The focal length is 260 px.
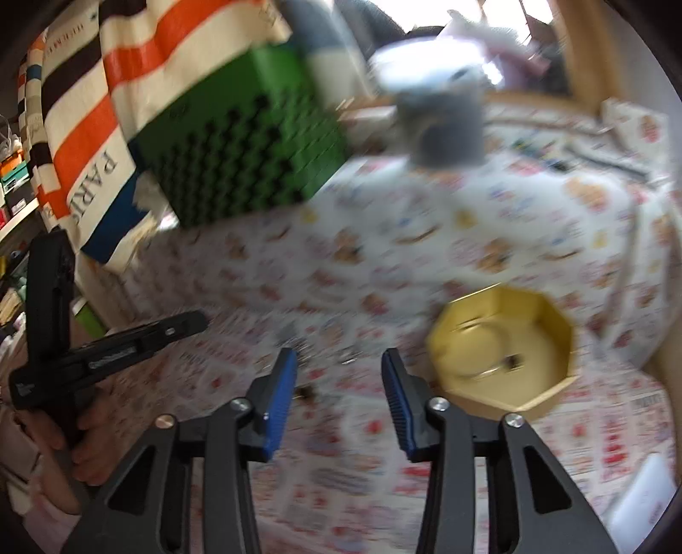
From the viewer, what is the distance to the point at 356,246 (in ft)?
0.749

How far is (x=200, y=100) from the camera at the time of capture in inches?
5.67

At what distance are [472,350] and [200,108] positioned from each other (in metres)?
0.306

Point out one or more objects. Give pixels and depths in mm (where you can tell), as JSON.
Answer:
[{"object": "thin bangle", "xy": [482, 341]}, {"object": "gold box", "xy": [503, 354], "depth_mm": 186}]

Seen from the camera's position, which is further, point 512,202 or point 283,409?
point 512,202

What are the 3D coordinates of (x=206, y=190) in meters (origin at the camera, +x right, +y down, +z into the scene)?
(-0.122, -0.089, 0.207)

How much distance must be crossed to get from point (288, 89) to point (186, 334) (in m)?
0.204

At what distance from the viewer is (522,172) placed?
146 millimetres

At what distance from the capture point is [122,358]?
10.6 cm

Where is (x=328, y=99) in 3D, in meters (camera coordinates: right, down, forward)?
(-0.009, -0.162, 0.183)

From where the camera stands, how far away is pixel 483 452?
0.209 ft

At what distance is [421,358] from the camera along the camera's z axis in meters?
0.218

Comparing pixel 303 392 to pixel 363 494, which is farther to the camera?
pixel 303 392

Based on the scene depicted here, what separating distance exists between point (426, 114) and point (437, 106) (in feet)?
0.035

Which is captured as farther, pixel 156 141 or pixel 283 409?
pixel 156 141

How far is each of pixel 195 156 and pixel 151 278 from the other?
313 mm

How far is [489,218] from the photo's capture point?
166 mm

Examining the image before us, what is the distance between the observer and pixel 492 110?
19.1cm
